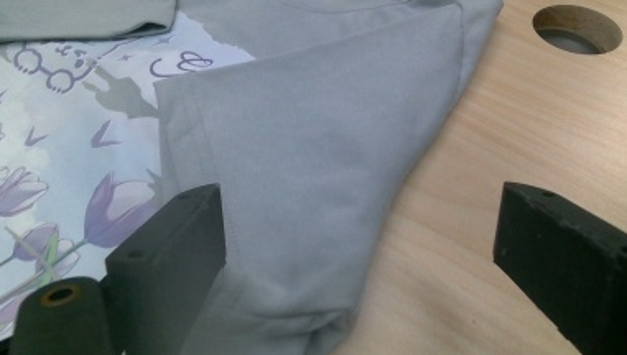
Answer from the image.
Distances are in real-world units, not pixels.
How far is the point at [264, 22] from the point at [30, 109]?
~13.8cm

Along the viewing direction, how far away is the point at [367, 17]?
~22.0cm

The point at [425, 193] nearer to the lens than the point at [147, 46]? Yes or no?
yes

For this image, determine the depth of the point at [30, 109].
~19.9cm

Camera distance of the point at [380, 183]?
~14.3cm

Between the point at [264, 22] and the point at [83, 242], which is at greater depth?
the point at [264, 22]

